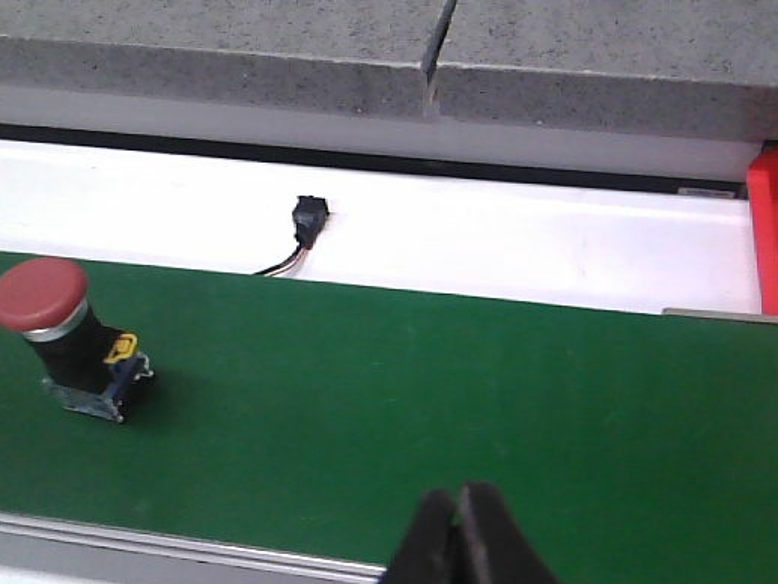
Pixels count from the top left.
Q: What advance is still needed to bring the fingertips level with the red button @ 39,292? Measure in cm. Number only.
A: 18.6
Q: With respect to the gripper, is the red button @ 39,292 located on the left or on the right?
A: left
